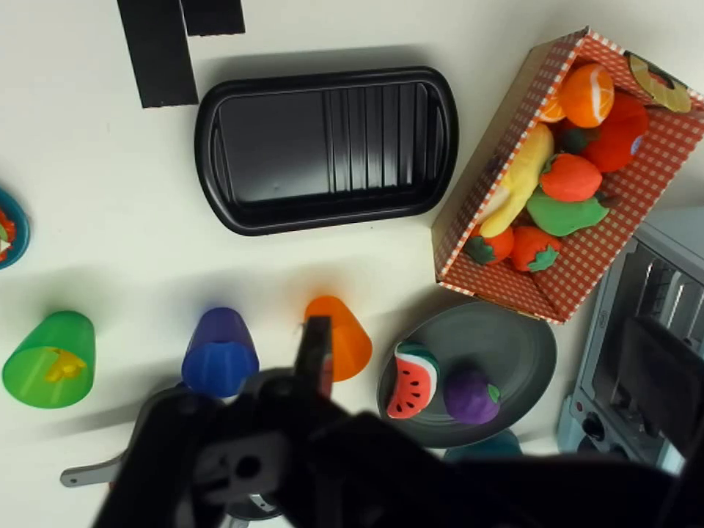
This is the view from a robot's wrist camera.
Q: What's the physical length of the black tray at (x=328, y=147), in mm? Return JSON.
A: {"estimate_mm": 254}
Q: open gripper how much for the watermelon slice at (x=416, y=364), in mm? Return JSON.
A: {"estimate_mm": 51}
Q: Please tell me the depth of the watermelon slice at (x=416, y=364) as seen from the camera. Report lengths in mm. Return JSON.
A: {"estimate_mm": 643}
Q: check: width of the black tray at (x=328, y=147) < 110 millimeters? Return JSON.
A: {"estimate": false}
